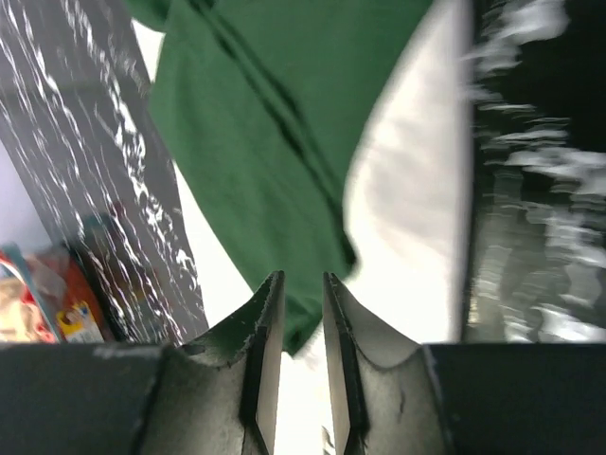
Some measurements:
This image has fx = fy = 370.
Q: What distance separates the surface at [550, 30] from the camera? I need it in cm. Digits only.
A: 11.9
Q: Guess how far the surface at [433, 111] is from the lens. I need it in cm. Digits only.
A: 15.3
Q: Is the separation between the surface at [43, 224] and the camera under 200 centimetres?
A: Yes.
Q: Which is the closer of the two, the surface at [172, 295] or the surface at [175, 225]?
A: surface at [175, 225]
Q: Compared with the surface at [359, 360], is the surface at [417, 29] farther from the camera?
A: Yes.
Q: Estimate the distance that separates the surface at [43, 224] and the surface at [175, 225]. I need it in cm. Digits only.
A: 54.7
